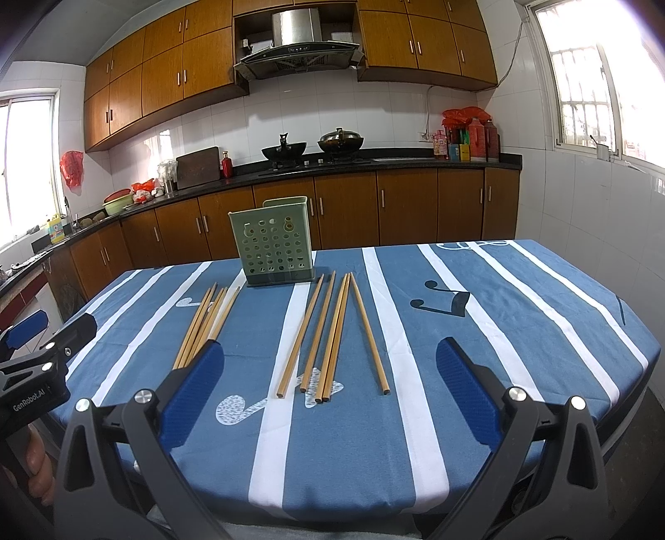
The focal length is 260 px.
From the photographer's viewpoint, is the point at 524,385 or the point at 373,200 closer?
the point at 524,385

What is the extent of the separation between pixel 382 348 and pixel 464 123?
2.06 meters

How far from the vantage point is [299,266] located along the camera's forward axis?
44.8 cm

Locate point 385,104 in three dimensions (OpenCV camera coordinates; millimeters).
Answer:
(444, -1358, 1735)

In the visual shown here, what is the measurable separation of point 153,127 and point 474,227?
2.83 meters

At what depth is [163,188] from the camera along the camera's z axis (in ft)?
5.93

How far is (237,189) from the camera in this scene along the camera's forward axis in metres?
1.44

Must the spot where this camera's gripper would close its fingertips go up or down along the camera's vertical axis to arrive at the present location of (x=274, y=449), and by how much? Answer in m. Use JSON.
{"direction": "down", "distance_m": 0.119}

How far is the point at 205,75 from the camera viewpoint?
4.042 ft

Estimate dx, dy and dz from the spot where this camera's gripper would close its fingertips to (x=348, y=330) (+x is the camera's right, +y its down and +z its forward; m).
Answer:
(0.021, 0.041, 0.196)

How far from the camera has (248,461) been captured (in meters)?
0.17

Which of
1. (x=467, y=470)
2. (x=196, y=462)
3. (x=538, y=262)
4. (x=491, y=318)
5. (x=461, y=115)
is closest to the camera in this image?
(x=467, y=470)

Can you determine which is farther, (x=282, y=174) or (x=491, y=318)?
(x=282, y=174)

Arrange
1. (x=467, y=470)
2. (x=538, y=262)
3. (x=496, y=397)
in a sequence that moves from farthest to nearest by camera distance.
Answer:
(x=538, y=262), (x=467, y=470), (x=496, y=397)

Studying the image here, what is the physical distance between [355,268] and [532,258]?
1.396 ft

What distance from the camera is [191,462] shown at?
0.514ft

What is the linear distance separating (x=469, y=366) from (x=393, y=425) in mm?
151

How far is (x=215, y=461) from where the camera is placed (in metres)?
0.16

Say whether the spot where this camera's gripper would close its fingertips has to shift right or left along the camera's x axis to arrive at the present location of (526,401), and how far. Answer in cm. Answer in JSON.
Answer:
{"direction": "right", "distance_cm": 6.1}

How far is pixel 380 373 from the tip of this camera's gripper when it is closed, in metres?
0.15

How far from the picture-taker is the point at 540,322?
0.27 metres

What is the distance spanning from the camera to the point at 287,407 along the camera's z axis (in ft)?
0.73

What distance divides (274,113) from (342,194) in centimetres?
97.7

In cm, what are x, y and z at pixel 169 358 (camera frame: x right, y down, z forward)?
(-22.2, 12.0, 28.5)

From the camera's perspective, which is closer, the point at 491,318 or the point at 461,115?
the point at 491,318

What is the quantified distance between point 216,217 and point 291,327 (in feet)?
4.61

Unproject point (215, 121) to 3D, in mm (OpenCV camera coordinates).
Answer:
(-958, -1248, 1702)
